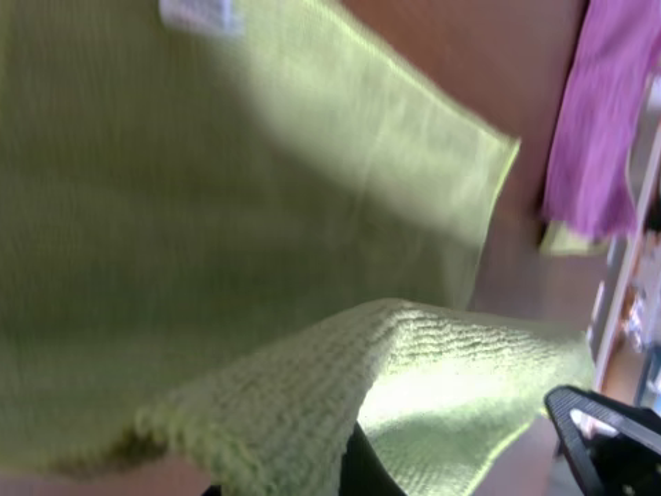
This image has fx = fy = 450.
From the viewpoint of this photo, point [28, 142] is ten centimetres away.
From the viewpoint of this photo, point [606, 404] is twenty-seven centimetres away.
In camera coordinates, point [401, 280] has a depth of twenty-seven centimetres.
From the viewpoint of this photo, point [561, 217] is forty-five centimetres away.
Looking through the camera, point [131, 229] is about thirteen centimetres away.
The camera is separated from point [434, 448] by seventeen centimetres.
The z-distance from the camera to point [426, 204] is twenty-seven centimetres.
